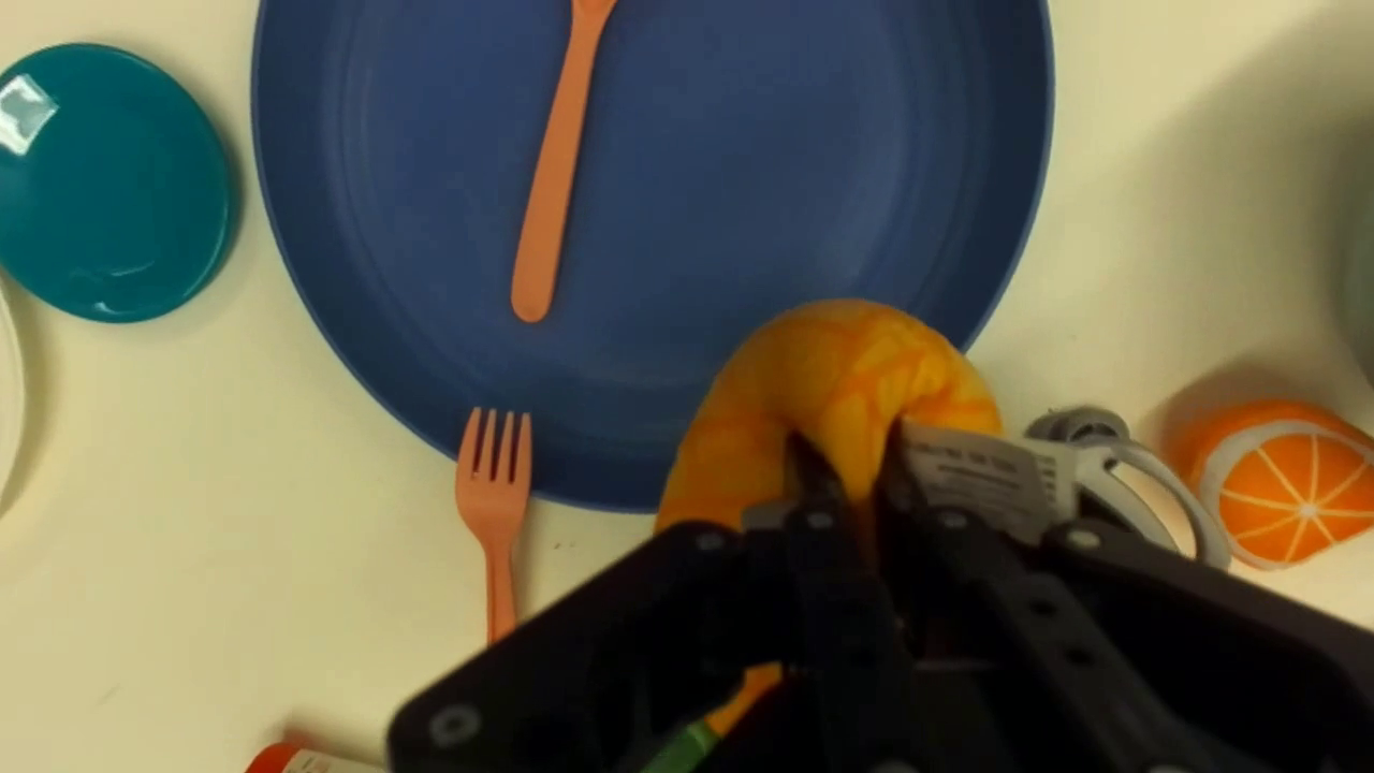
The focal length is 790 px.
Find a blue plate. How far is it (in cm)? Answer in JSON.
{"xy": [751, 181], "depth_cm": 27.3}
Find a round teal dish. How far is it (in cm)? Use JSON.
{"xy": [113, 194], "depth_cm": 29.2}
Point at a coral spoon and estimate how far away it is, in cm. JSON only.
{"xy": [553, 194], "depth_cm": 26.9}
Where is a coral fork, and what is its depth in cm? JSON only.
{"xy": [497, 492], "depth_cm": 26.0}
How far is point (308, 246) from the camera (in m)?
0.27
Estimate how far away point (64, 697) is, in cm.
33.4
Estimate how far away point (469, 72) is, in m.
0.28
